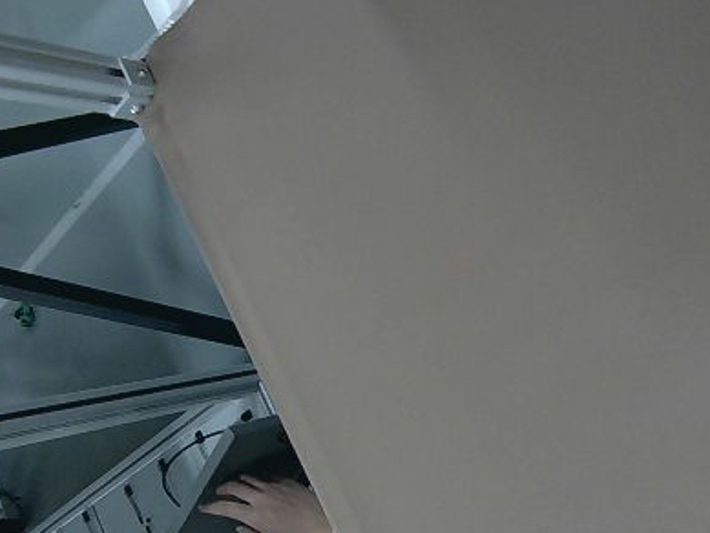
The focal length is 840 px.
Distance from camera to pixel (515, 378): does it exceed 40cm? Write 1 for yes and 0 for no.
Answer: 1
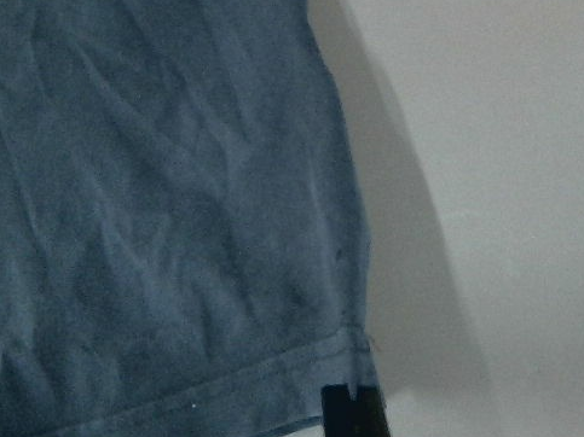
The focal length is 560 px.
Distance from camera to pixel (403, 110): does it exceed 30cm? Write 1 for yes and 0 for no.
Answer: 0
